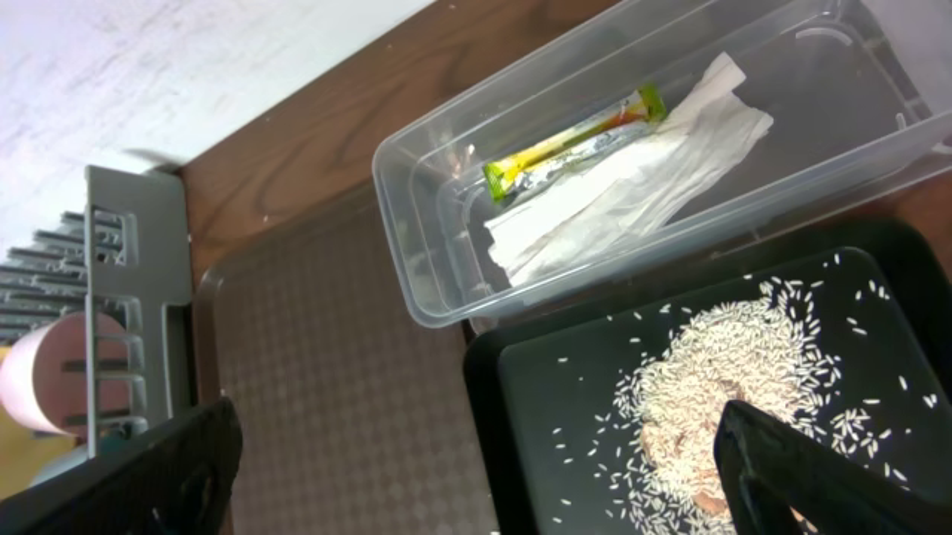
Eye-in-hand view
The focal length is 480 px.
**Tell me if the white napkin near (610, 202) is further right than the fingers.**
yes

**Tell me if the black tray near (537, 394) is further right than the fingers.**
yes

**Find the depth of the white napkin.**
About 13.4 inches.

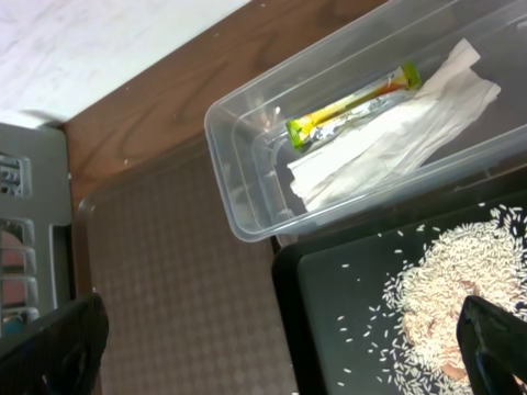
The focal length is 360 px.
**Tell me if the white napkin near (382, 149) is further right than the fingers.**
yes

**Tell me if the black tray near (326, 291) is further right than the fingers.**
yes

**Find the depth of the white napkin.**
About 13.4 inches.

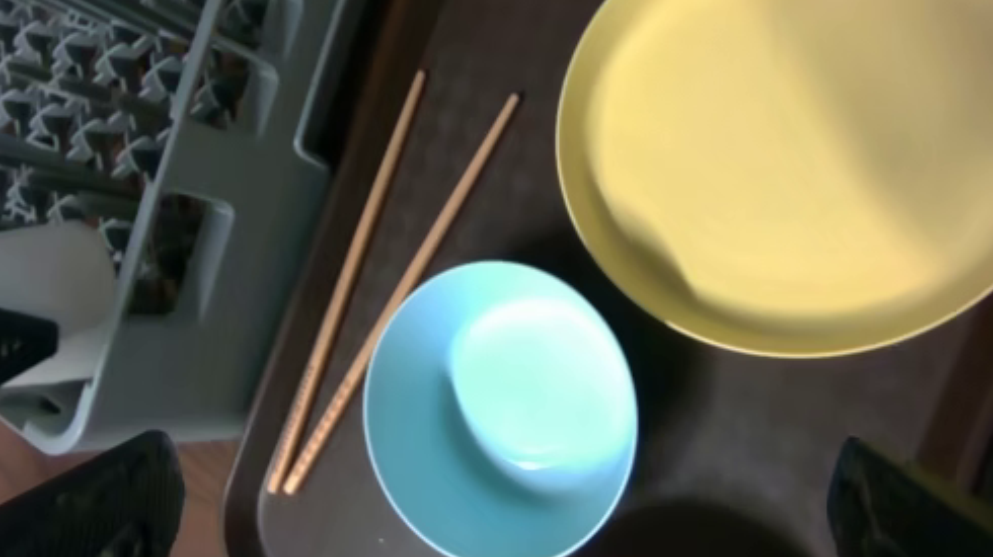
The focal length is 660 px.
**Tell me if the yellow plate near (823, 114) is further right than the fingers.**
yes

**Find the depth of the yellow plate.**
About 10.4 inches.

